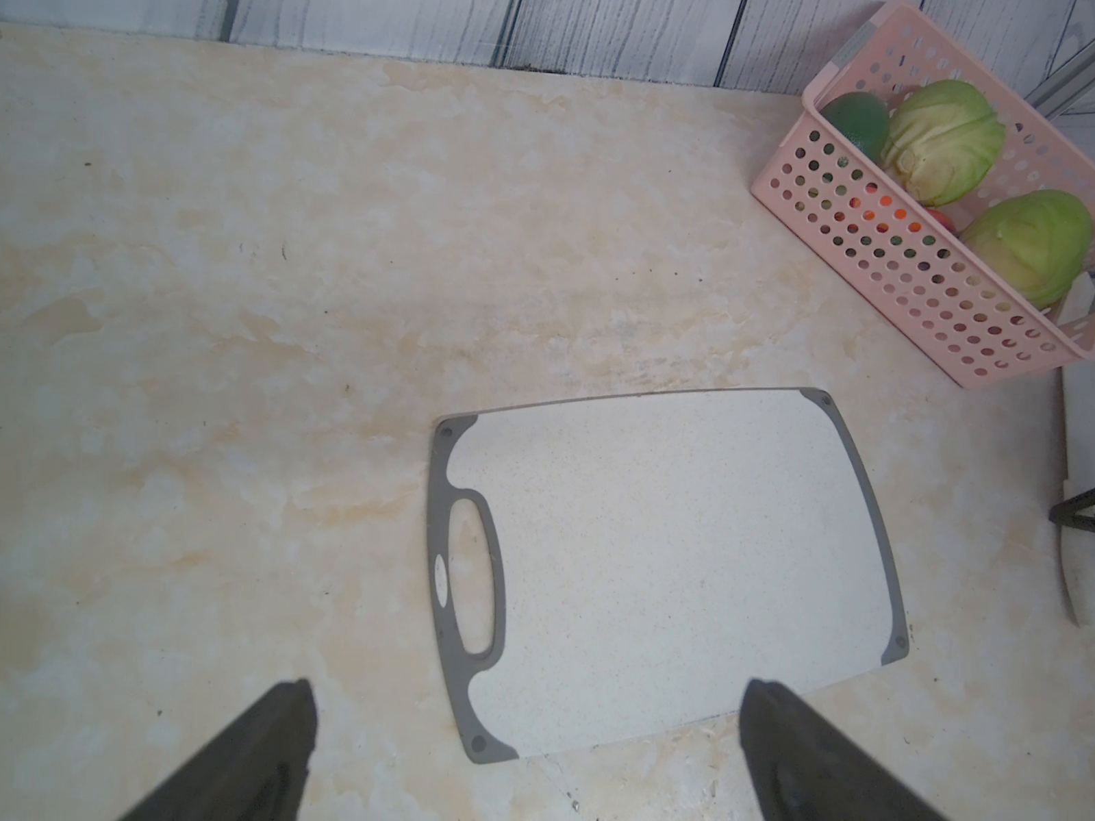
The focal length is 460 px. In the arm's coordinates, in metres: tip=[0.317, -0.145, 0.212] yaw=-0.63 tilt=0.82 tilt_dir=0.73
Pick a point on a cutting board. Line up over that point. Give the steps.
Cutting board: pixel (692, 562)
Spot straight below the gripper: (439, 622)
Gap right in the image ≈ 0.170 m
Gap up in the image ≈ 0.032 m
Image right, in the arm's axes = (cos(yaw), sin(yaw)) = (cos(-0.63), sin(-0.63)) = (0.808, -0.589)
Image up, in the arm's axes = (-sin(yaw), cos(yaw)) = (0.589, 0.808)
Move = gap right × image right + gap up × image up = 0.170 × (0.808, -0.589) + 0.032 × (0.589, 0.808) = (0.156, -0.074) m
New position = tip + move = (0.317, -0.145) + (0.156, -0.074) = (0.473, -0.219) m
Distance to move = √(0.156² + (-0.074)²) = 0.173 m
Lined up before moving (within 0.02 m)? 0.173 ≥ 0.02, so no
